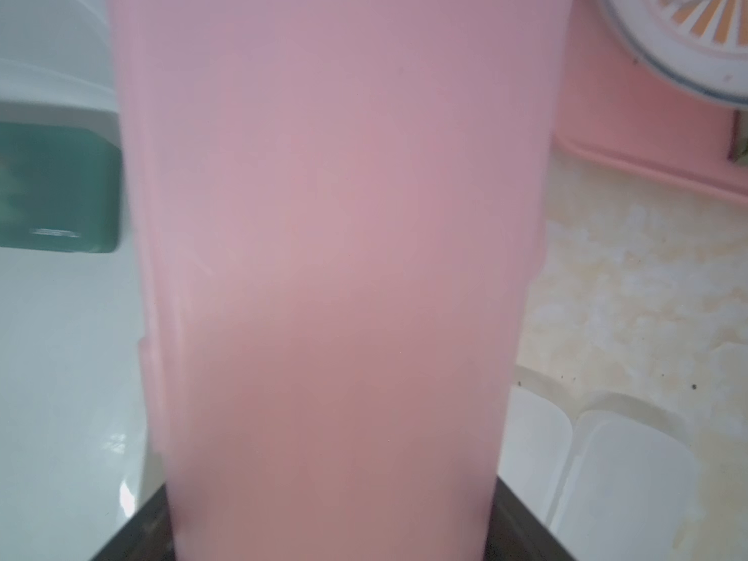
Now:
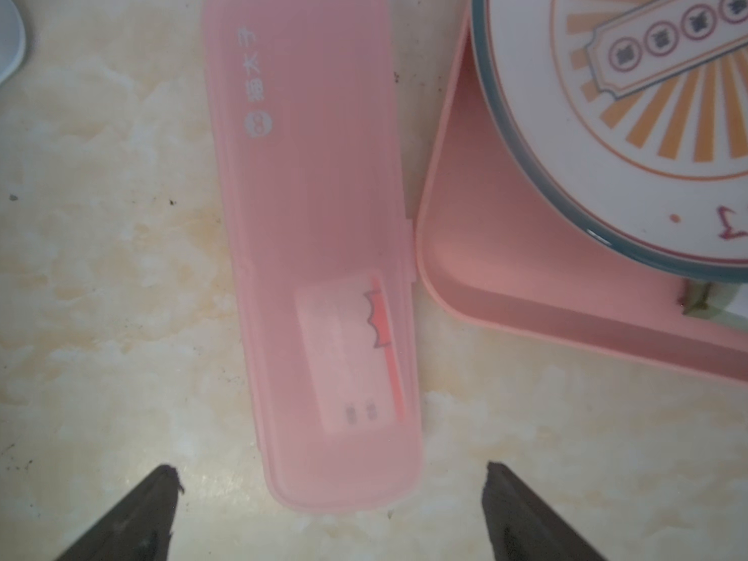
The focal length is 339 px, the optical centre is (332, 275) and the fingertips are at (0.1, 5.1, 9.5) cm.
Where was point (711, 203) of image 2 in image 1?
out of view
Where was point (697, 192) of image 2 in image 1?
[744, 60]
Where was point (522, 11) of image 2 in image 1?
out of view
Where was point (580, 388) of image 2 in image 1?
[656, 223]
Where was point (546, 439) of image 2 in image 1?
[631, 262]
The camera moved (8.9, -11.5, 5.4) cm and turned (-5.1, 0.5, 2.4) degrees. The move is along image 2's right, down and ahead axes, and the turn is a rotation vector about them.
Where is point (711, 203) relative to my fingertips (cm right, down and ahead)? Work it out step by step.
Same point in image 1: out of view, so can't triangulate
Estimated depth ≈ 13.8 cm
Right of the camera = (x - centre x) · depth / focal length = (711 - 332) · 13.8 / 339 = 15.4 cm
Down from the camera = (y - centre y) · depth / focal length = (203 - 275) · 13.8 / 339 = -2.9 cm
Offset = (right, down, depth) - fingertips = (15.4, -2.9, 13.8) - (0.1, 5.1, 9.5) = (15.3, -8.0, 4.3) cm
Would closing now pinch that exact spot? no
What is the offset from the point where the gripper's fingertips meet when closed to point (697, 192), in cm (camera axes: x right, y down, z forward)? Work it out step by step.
Same point in image 1: (744, 60)
Lens distortion: small, but non-square pixels can throw off triangulation
Estimated depth ≈ 13.9 cm
Right of the camera ≈ 15.0 cm
Down from the camera ≈ -3.2 cm
Offset = (right, down, depth) - fingertips = (15.0, -3.2, 13.9) - (0.1, 5.1, 9.5) = (14.9, -8.3, 4.4) cm
Would closing now pinch that exact spot? no
